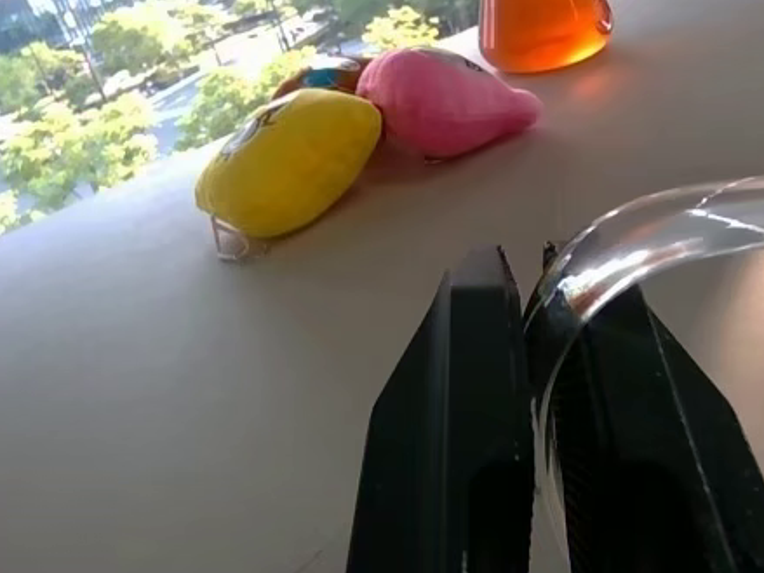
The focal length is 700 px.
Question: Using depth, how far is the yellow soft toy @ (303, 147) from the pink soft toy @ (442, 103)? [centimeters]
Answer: 7.4 cm.

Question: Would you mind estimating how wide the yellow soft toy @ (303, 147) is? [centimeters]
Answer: 5.7 cm.

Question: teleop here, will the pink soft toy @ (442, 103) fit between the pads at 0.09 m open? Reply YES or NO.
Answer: YES.

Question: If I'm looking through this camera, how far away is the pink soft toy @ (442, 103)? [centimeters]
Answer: 35.4 cm.

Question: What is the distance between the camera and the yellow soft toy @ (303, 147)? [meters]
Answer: 0.329 m.

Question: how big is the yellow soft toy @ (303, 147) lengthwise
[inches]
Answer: 3.3 in.

